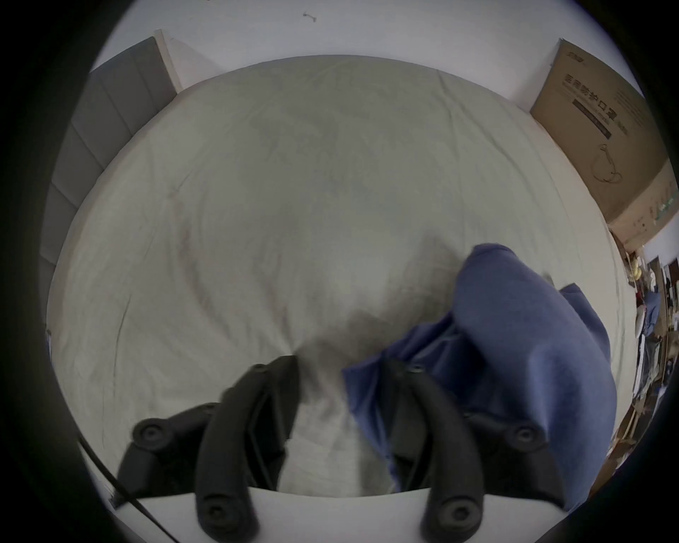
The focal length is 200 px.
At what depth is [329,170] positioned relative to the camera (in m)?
0.163

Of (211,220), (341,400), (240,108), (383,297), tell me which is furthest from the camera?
(240,108)

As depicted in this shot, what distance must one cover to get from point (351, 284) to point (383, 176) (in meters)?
0.104

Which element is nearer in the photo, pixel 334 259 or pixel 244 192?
pixel 334 259

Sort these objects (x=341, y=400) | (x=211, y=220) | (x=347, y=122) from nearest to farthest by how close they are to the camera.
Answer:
1. (x=341, y=400)
2. (x=211, y=220)
3. (x=347, y=122)

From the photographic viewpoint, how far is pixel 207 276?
12.8 centimetres

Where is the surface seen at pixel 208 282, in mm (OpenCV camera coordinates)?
(-96, 8, 127)

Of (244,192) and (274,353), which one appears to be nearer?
(274,353)

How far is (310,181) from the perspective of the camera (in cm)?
15.8

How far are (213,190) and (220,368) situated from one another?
157 mm

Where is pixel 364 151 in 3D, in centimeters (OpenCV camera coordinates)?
(2.4, -11.9, 17.4)

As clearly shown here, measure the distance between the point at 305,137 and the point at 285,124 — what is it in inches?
1.80

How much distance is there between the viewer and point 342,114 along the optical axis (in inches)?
8.08

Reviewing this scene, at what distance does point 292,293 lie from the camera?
0.125m

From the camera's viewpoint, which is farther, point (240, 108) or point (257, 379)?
point (240, 108)

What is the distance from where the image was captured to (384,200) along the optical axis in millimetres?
152

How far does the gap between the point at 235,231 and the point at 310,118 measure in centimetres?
17.6

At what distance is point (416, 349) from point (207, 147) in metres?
0.304

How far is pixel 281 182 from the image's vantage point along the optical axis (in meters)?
0.158

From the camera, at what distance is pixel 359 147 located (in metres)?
0.177

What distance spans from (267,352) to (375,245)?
10.0 cm

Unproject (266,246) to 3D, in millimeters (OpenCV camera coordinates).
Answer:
(-52, -19, 137)

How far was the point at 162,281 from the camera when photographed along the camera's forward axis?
126 mm
